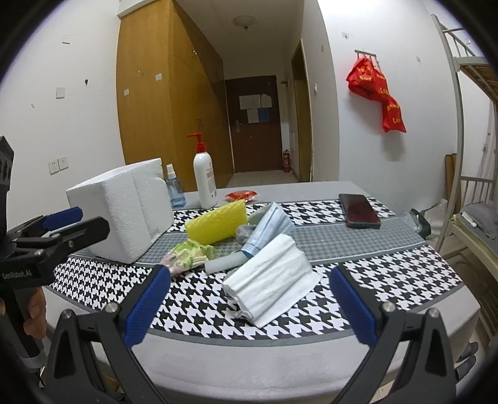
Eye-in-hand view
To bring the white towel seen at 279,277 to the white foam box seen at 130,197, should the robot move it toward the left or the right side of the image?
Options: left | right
left
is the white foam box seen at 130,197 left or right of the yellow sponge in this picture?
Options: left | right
left
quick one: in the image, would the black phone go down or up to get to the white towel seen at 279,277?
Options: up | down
down
